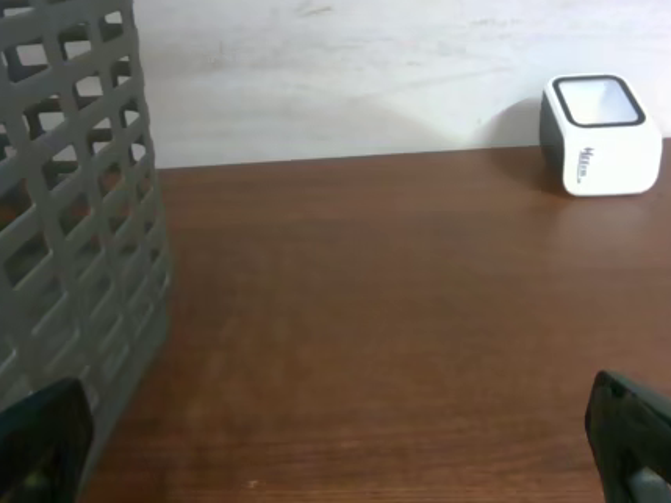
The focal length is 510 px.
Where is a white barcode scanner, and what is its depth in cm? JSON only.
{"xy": [599, 135], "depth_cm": 47.4}
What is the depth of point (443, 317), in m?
0.365
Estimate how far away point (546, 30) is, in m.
0.557
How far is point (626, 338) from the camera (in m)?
0.334
